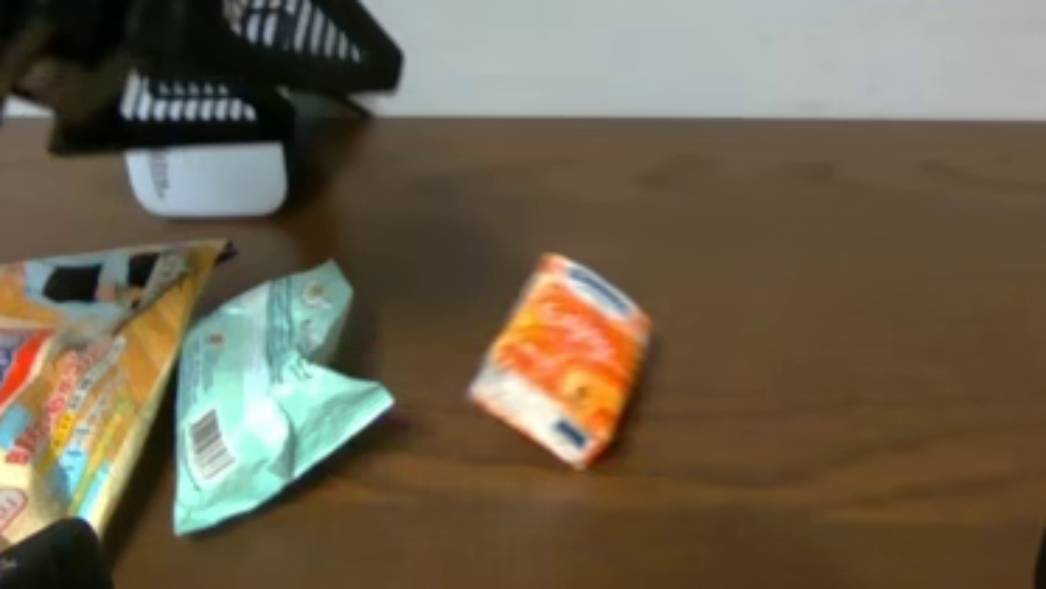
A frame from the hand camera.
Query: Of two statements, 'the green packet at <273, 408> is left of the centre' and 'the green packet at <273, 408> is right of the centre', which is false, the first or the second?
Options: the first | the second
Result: the second
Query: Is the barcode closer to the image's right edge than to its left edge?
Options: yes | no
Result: no
